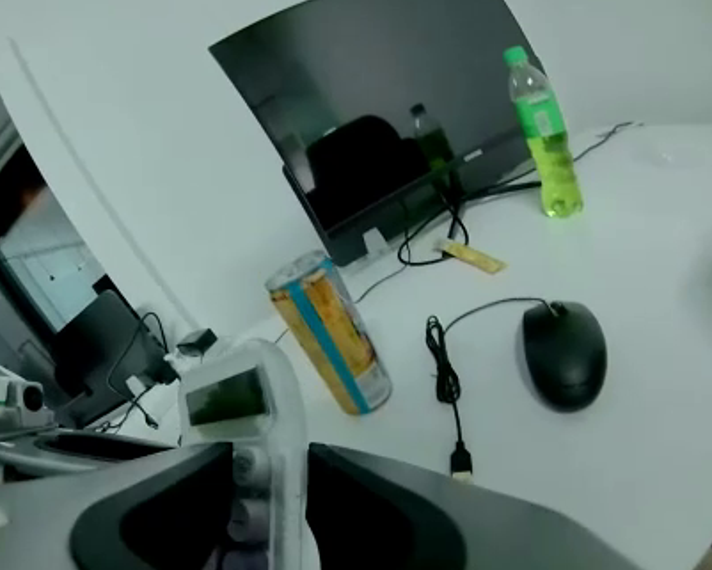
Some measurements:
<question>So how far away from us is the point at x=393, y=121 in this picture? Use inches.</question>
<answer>16.9</answer>
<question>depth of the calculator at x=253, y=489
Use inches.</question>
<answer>3.1</answer>
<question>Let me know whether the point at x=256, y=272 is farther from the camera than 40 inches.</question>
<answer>no</answer>
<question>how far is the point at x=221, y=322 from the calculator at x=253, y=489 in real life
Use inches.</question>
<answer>23.6</answer>
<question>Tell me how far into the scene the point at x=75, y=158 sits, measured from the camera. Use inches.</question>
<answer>15.4</answer>
